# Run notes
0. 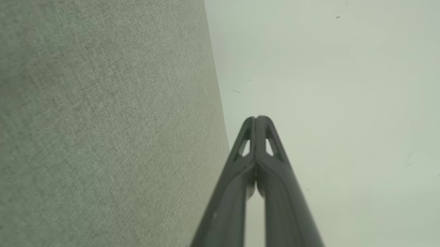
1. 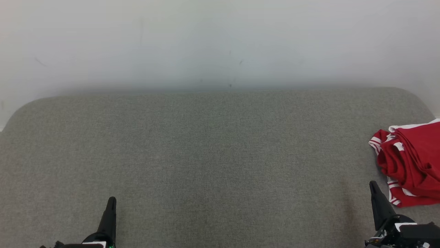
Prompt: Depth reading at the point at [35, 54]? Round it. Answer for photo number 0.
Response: 15 centimeters

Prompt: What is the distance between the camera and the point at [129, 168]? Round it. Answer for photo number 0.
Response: 22 centimeters

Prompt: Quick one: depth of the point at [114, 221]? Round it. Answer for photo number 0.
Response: 21 centimeters

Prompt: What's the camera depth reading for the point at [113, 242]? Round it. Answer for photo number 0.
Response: 21 centimeters

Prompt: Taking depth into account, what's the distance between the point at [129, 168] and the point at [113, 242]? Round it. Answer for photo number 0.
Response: 6 centimeters

